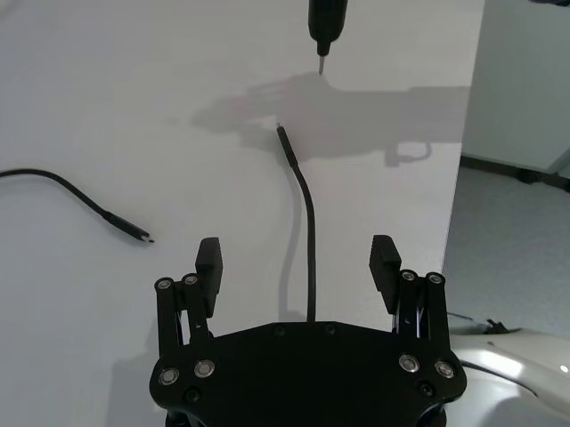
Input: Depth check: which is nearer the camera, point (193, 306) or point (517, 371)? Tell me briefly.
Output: point (193, 306)
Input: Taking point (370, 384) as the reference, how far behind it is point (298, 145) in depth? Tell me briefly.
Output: Close to 192 millimetres.
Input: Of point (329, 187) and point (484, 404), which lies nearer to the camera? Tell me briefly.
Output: point (329, 187)
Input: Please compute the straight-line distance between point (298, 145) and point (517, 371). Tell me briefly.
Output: Around 660 millimetres, point to point.
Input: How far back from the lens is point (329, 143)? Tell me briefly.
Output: 291 millimetres, roughly.
